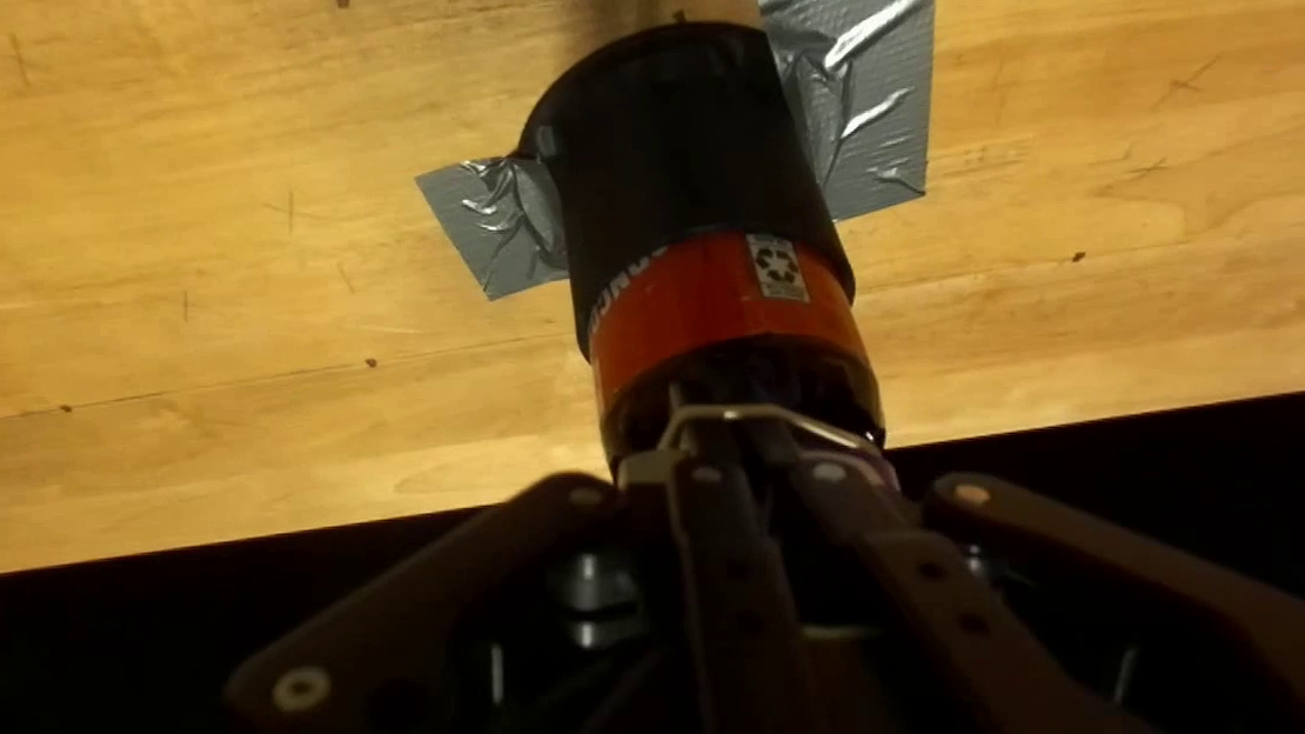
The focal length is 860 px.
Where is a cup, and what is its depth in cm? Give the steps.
Pixel: (709, 241)
Opposite edges: (573, 299), (829, 217)
Size in the image = sqrt((829 - 573)^2 + (299 - 217)^2) = 269 px
Real size ≈ 7.1 cm
Depth = focal length * real size / size in the image = 860 * 7.1 / 269 = 22.7 cm
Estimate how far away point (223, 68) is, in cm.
24.5
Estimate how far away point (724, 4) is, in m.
0.242
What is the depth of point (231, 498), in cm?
45.1
